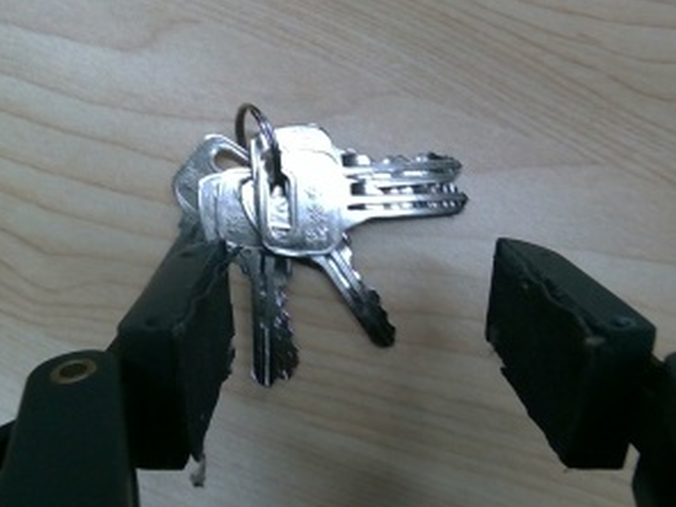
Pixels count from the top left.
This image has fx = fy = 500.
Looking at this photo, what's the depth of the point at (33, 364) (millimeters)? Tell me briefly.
The z-distance from the camera to the point at (33, 364) is 118 mm.
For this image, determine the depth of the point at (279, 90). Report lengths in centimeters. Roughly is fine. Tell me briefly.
The point at (279, 90) is at a depth of 12 cm.
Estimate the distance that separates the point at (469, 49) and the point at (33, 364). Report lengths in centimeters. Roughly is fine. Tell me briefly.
The point at (469, 49) and the point at (33, 364) are 13 cm apart.
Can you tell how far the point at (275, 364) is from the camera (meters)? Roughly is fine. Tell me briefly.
Relative to the camera, the point at (275, 364) sits at a depth of 0.12 m.
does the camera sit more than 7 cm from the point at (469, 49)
yes
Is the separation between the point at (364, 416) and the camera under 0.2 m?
yes
